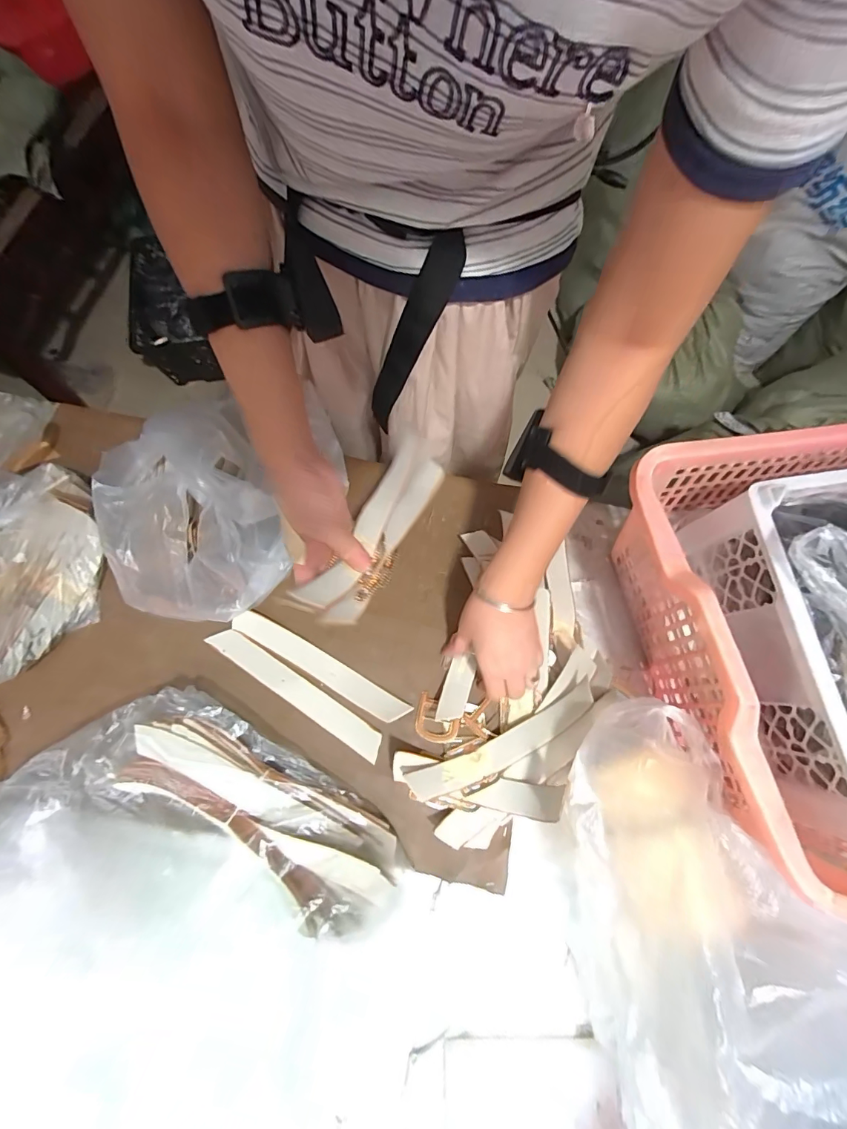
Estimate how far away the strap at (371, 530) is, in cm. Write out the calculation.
Endpoints: (434, 459), (316, 614)
True size ≈ 18.4 cm
Size in the image = sqrt((434 - 316)^2 + (614 - 459)^2) = 195 px
Focal length ≈ 430 px
Distance from the camera = focal length * true size / size in the image = 430 * 18.4 / 195 = 40.6 cm
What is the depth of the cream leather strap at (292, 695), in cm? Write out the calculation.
Endpoints: (216, 633), (378, 751)
True size ≈ 22.5 cm
Size in the image = sqrt((378 - 216)^2 + (751 - 633)^2) = 200 px
Distance from the camera = focal length * true size / size in the image = 430 * 22.5 / 200 = 48.4 cm
